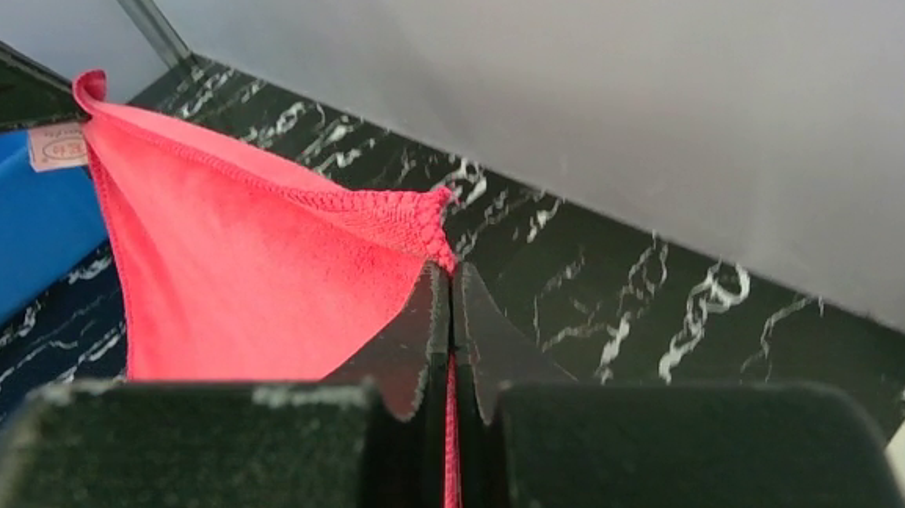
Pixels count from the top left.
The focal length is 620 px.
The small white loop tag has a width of 31 millimeters.
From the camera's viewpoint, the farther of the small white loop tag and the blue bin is the blue bin.
